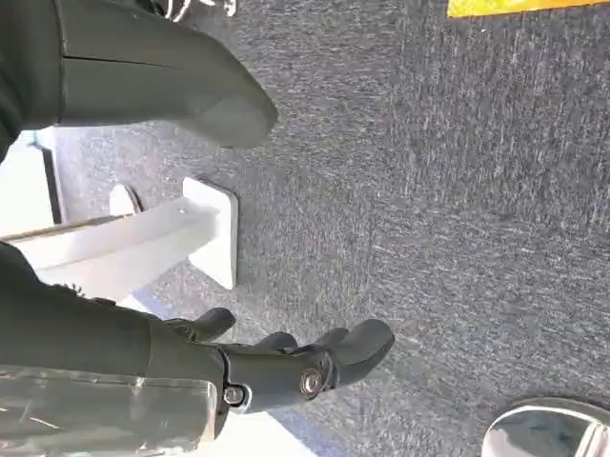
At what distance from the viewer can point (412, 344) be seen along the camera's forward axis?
2.878 feet

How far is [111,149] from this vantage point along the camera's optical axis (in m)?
1.737

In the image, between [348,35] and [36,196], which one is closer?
[348,35]

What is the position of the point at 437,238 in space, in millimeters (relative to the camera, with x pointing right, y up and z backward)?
(247, -19, -788)

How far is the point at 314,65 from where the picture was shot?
2.931ft

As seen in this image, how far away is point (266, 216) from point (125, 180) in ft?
2.946

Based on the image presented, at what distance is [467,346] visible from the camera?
0.794m

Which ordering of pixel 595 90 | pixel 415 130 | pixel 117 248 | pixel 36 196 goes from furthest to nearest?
pixel 36 196 → pixel 117 248 → pixel 415 130 → pixel 595 90

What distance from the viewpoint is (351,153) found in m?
0.880

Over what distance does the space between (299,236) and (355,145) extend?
284 millimetres

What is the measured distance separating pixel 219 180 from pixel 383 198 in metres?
0.568

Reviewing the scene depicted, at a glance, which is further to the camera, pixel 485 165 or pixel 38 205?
pixel 38 205

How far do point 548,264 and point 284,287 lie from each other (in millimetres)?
637

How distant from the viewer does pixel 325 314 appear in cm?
103.6

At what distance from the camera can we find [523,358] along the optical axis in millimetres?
729

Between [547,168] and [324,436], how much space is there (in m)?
0.892

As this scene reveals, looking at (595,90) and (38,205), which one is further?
(38,205)

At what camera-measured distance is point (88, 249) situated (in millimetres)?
987

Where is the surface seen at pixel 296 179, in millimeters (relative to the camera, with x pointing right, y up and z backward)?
(-21, 119, -1004)

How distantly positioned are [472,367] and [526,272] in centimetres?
22.3

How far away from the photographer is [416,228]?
0.815 metres

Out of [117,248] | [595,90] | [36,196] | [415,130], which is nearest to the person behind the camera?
[595,90]

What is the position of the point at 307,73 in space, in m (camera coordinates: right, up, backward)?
(0.004, 0.342, -0.912)
